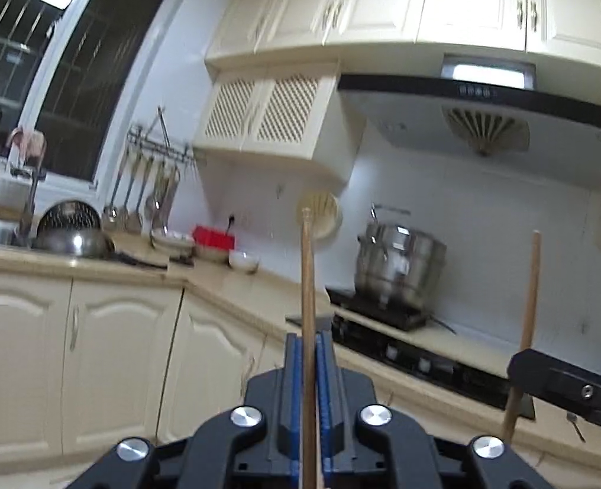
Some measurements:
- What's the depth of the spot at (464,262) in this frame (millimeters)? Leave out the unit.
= 1280
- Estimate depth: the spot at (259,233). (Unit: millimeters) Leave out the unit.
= 1836
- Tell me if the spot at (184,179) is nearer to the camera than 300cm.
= yes
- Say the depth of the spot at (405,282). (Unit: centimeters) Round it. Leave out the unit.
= 105
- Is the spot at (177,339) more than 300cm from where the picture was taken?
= no
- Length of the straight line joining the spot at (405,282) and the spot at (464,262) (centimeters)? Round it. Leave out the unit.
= 38
